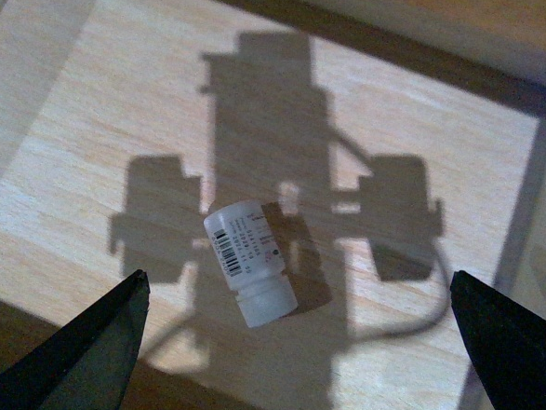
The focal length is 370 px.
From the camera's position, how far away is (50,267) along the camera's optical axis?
193mm

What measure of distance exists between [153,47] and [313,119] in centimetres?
10.5

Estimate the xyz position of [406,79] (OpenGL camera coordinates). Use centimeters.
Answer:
(7.8, 7.3, -21.6)

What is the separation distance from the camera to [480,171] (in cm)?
20.7

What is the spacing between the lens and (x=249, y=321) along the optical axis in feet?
0.553

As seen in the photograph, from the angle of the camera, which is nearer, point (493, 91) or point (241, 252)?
point (241, 252)

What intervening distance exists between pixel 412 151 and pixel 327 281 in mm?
87

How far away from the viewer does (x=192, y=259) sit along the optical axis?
7.70 inches

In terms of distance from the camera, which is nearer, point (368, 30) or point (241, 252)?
point (241, 252)

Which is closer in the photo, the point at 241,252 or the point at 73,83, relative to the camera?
the point at 241,252

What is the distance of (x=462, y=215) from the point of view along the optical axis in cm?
20.3

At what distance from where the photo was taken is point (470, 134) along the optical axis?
0.692 ft

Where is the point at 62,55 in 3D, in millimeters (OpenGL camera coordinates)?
(-125, 89, -215)

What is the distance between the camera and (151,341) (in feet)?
0.616

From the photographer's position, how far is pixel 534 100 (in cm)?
21.5

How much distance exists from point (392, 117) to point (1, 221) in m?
0.223

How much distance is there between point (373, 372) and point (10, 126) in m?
0.239

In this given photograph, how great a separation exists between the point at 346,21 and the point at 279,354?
193mm

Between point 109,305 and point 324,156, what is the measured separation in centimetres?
14.9

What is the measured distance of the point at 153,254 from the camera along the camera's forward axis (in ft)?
0.642

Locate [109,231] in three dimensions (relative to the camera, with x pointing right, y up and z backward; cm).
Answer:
(-8.8, -1.4, -19.7)
